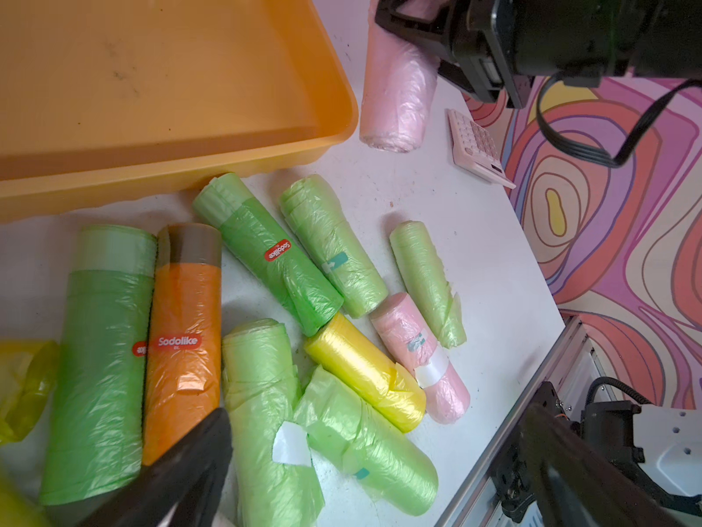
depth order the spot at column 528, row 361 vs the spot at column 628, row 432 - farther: spot at column 528, row 361
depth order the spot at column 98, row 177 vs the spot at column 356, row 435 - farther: spot at column 356, row 435
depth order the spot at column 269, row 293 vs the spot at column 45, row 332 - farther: spot at column 269, row 293
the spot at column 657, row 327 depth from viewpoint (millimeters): 489
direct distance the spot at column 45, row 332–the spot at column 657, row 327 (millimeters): 803
